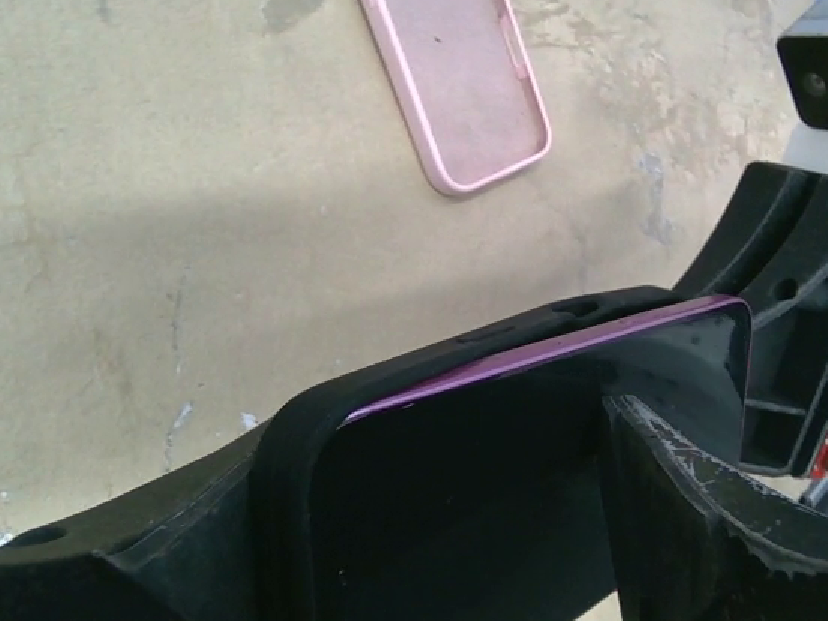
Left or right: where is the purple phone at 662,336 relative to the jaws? Hmm, right.
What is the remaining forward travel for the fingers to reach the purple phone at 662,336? That'd be 21 mm.
